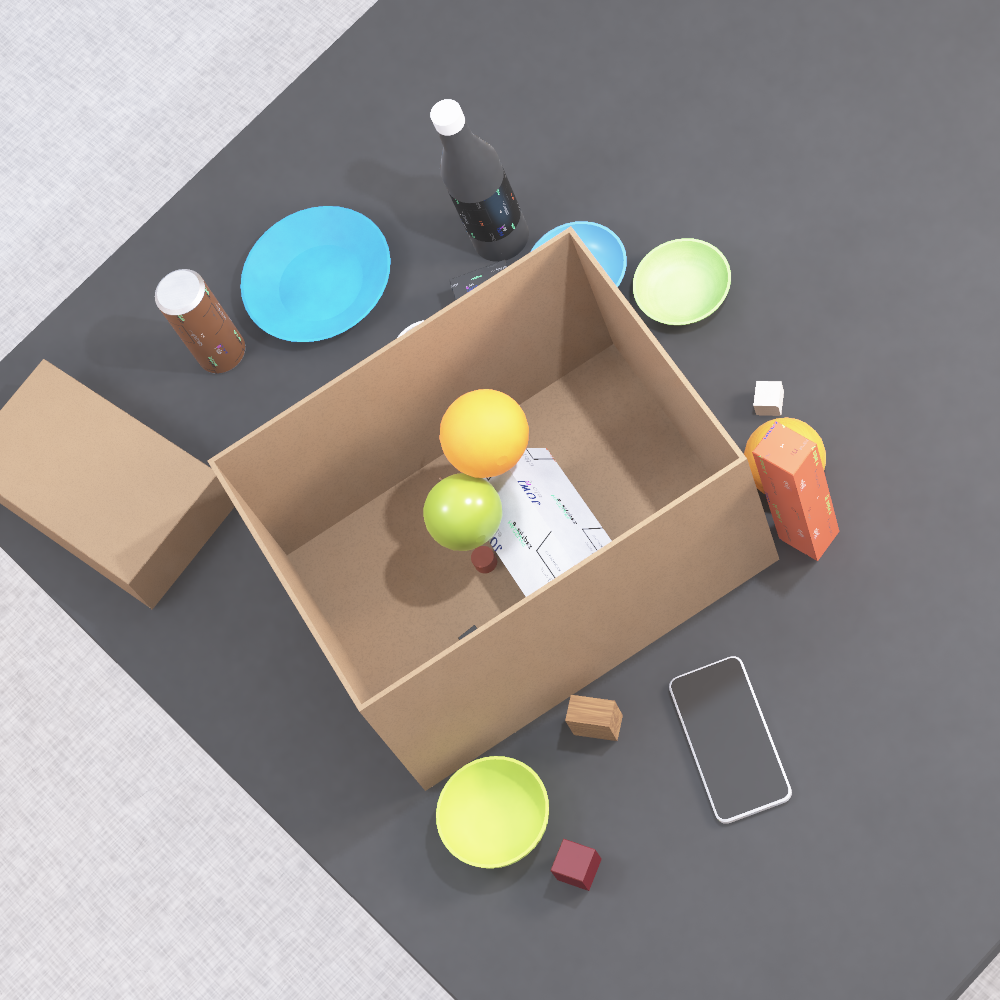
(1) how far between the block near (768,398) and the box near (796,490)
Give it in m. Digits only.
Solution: 0.22
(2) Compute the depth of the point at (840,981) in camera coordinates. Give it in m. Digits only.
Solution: 2.07
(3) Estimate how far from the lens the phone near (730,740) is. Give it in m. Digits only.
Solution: 2.18
